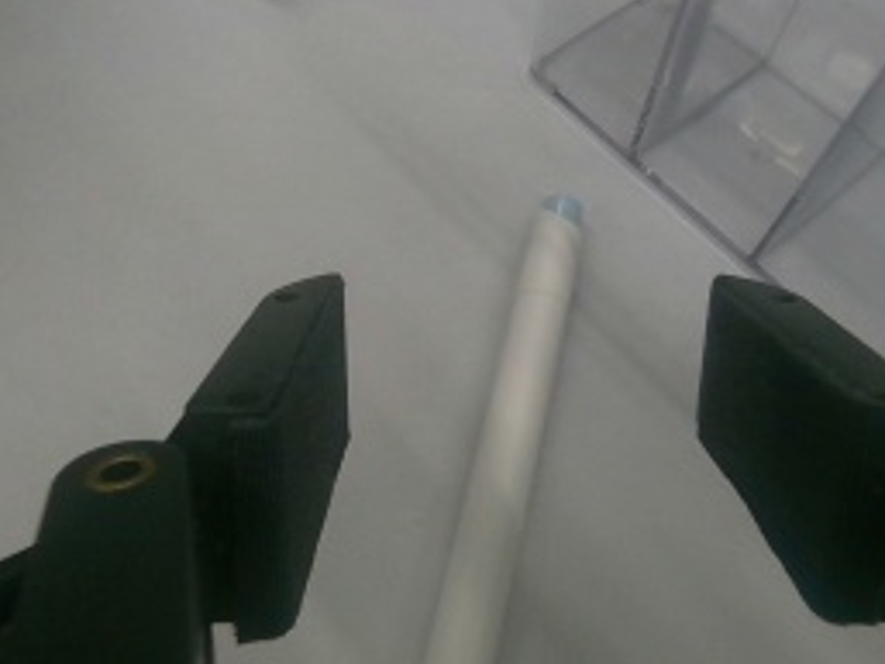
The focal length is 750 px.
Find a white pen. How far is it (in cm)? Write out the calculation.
Position in the image: (476, 614)
Endpoints: (481, 442), (534, 456)
Apparent size = sqrt((534 - 481)^2 + (456 - 442)^2) = 55 px
Real size ≈ 1.1 cm
Distance from the camera = focal length * real size / apparent size = 750 * 1.1 / 55 = 15.0 cm
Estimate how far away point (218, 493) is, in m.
0.07
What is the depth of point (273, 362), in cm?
7.7
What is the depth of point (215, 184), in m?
0.19
